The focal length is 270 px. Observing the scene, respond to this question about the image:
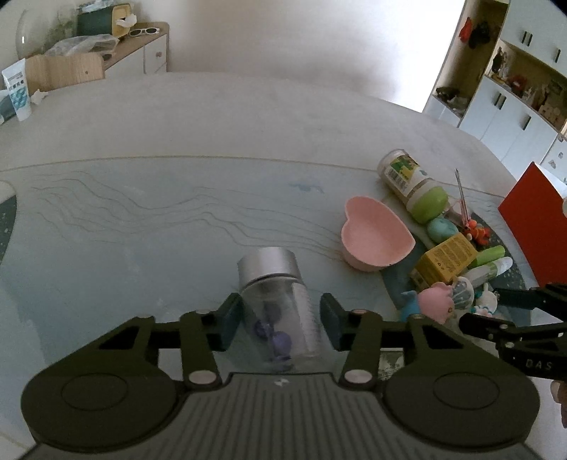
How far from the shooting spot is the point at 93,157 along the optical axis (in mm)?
256

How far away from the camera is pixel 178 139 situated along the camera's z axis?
0.298 metres

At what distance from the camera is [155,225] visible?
0.213 m

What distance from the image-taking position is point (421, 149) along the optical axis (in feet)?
1.355

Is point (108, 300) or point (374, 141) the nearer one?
point (108, 300)

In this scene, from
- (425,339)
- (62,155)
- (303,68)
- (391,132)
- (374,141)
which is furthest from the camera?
(303,68)

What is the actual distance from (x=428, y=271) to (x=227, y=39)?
112.2cm

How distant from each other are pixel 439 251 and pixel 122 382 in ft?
0.717

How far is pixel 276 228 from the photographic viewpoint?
0.771 feet

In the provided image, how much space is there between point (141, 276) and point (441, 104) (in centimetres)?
309.2

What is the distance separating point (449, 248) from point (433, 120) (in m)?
0.537

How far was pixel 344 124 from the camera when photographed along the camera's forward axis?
1.311 feet

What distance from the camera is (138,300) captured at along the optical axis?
170mm

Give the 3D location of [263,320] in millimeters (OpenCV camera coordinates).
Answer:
(-8, 41, 125)

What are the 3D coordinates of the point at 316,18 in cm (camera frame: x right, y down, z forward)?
(15.1, -89.2, 80.6)

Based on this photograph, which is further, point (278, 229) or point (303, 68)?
point (303, 68)

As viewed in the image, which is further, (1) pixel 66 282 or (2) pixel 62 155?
(2) pixel 62 155

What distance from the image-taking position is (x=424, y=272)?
18.9 centimetres

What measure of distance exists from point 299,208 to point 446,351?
0.207m

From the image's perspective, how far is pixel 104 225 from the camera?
0.664ft

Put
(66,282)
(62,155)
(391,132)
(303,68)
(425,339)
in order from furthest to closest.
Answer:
(303,68) → (391,132) → (62,155) → (66,282) → (425,339)

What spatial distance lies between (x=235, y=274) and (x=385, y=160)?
19.7 cm

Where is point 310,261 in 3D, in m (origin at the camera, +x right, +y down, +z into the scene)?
(0.026, 0.021, 0.219)
